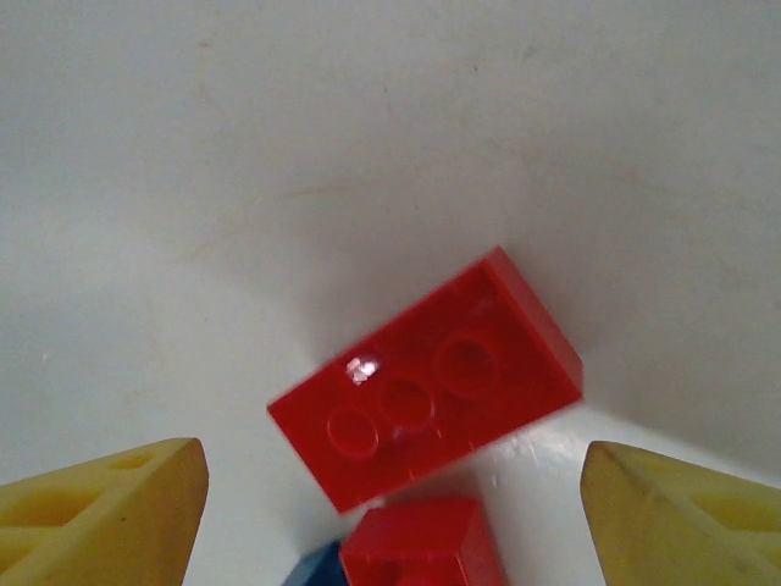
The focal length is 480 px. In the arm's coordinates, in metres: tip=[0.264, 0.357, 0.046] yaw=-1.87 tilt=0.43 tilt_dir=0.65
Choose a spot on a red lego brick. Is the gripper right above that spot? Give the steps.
Red lego brick: at (427, 392)
Where the gripper would land: (410, 441)
Error right in the image ≈ 0.004 m
Error up in the image ≈ 0.012 m
Image right, in the arm's axes = (cos(yaw), sin(yaw)) = (cos(-1.87), sin(-1.87)) = (-0.295, -0.956)
Image up, in the arm's axes = (-sin(yaw), cos(yaw)) = (0.956, -0.295)
Move = error right × image right + error up × image up = 0.004 × (-0.295, -0.956) + 0.012 × (0.956, -0.295) = (0.010, -0.007) m
Target = tip + move = (0.264, 0.357) + (0.010, -0.007) = (0.274, 0.350) m
Distance to move = √(0.010² + (-0.007)²) = 0.012 m
Lined up (within 0.02 m)? 0.012 < 0.02, so yes
